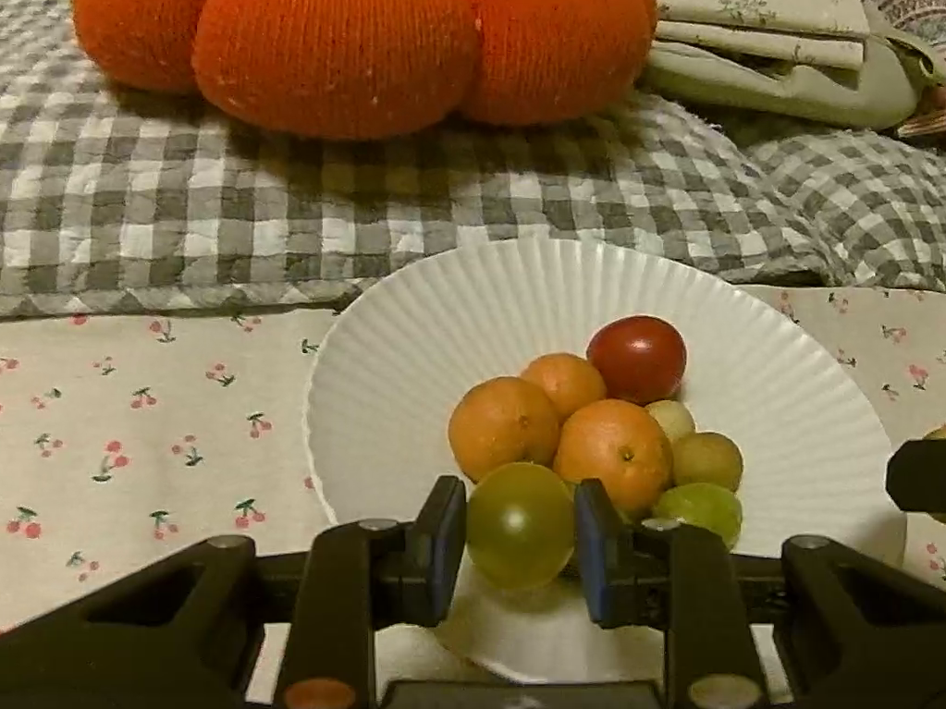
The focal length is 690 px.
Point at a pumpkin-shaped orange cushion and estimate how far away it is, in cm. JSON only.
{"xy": [311, 21], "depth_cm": 25.5}
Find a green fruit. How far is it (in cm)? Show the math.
Pixel: (522, 521)
Edges: (520, 462), (520, 590)
Size in the image = 590 − 462 = 128 px
Actual size ≈ 3.0 cm
Depth = focal length × actual size ÷ size in the image = 690 × 3.0 ÷ 128 = 16.2 cm
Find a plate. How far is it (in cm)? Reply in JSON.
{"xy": [460, 317], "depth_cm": 27.4}
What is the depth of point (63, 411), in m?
0.227
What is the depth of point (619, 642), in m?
0.174
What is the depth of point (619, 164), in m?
0.372
